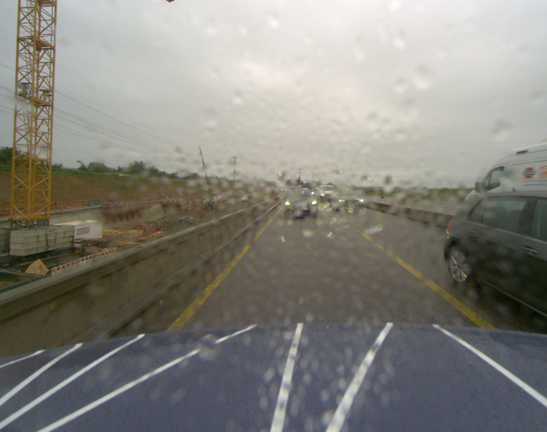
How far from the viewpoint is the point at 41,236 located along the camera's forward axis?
78.8 ft

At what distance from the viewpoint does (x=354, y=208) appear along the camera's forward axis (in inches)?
644

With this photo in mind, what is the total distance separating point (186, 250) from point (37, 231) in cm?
2547

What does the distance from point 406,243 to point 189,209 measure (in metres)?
80.5

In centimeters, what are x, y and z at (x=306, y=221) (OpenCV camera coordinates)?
(175, 24, 1332)

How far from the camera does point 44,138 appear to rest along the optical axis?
24995mm

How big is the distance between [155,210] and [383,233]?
62.9 m

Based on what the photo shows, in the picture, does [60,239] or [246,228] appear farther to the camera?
[60,239]

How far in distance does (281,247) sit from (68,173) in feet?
208

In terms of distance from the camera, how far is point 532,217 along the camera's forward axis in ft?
8.71

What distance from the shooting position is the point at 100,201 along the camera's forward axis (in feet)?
154

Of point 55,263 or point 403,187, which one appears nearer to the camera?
point 55,263

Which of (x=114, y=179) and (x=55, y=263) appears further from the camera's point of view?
(x=114, y=179)

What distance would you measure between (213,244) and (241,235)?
2.63 meters

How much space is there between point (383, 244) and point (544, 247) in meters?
4.54

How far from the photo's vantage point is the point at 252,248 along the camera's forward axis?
772 centimetres

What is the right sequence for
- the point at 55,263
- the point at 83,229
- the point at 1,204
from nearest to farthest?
the point at 55,263 → the point at 83,229 → the point at 1,204

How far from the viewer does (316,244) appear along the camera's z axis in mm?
7783

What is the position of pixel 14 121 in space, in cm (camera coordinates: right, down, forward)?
(-2106, -791, 2358)

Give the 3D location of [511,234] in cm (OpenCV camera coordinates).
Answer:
(276, 22, 281)

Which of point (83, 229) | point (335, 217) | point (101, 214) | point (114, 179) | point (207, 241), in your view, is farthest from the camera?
point (114, 179)

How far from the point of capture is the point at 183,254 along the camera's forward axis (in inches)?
193

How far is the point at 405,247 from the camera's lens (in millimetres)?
6912
